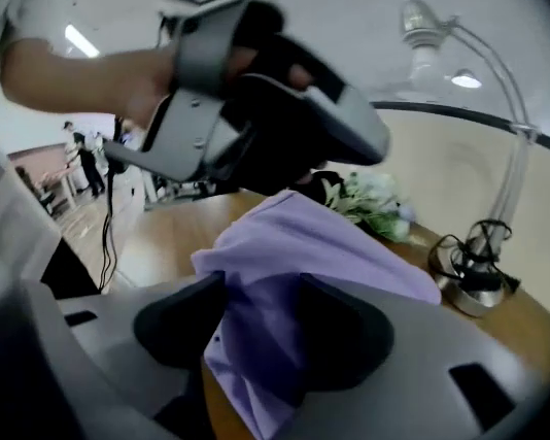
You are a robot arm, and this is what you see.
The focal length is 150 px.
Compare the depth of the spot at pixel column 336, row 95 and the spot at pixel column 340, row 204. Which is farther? The spot at pixel column 340, row 204.
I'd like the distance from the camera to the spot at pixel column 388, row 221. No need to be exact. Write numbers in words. Two hundred fifty-five millimetres.
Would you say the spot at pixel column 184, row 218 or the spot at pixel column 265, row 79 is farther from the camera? The spot at pixel column 184, row 218.
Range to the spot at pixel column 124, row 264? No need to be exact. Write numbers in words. Two hundred millimetres.
